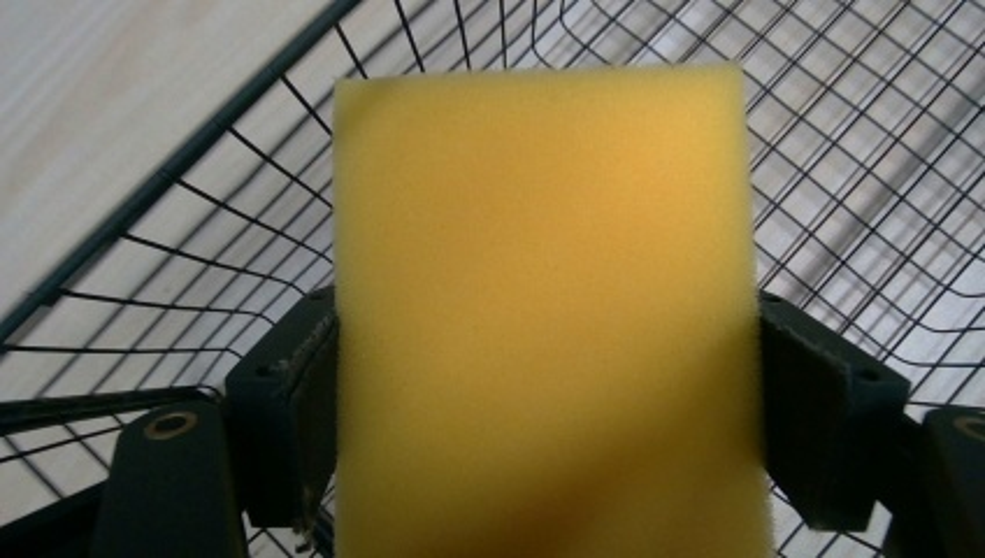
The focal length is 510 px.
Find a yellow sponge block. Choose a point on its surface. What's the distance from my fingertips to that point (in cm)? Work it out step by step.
Where the fingertips would meet: pixel (535, 312), depth ≈ 11.4 cm
Yellow sponge block: pixel (549, 389), depth ≈ 8.0 cm
Ahead = object depth - fingertip depth = 8.0 - 11.4 = -3.4 cm
Right of the fingertips ≈ -0.1 cm
Down from the fingertips ≈ 1.0 cm
Straight-line distance = √(ahead² + right² + down²) = √((-3.4)² + (-0.1)² + 1.0²) = 3.5 cm
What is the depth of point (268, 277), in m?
0.153
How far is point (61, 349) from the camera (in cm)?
11.4
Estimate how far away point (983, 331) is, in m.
0.146
